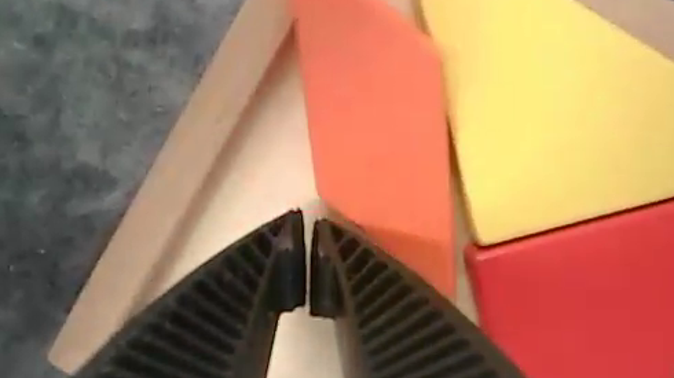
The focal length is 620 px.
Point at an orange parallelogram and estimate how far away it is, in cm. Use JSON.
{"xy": [372, 135], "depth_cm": 11.5}
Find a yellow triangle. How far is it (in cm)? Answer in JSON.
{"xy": [564, 107], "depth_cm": 11.8}
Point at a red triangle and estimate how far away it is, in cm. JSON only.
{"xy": [619, 300], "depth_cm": 12.0}
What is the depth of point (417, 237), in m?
0.117
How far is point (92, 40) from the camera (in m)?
0.124
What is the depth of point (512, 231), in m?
0.119
